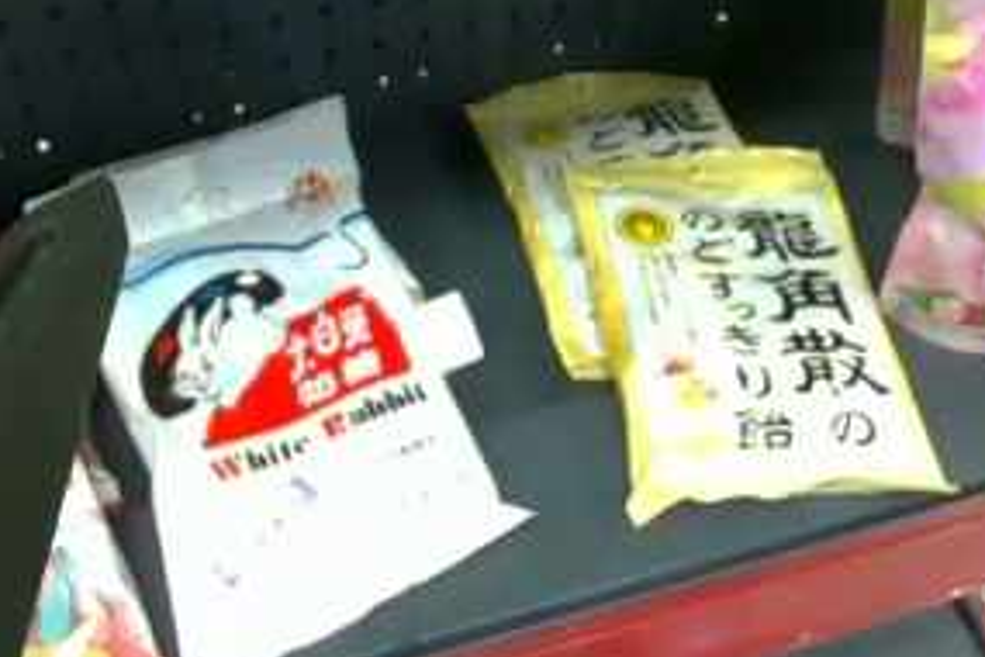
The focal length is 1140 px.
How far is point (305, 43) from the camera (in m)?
0.549
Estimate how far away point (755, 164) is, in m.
0.551
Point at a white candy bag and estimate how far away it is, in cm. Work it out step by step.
Position in the image: (326, 496)
Endpoints: (140, 442), (416, 316)
Apparent span = √((416 - 140)² + (442 - 316)²) = 303 px
Actual span ≈ 11.7 cm
Distance from the camera = focal length × actual span / apparent span = 1140 × 11.7 / 303 = 44.0 cm
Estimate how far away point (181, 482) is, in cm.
41.9
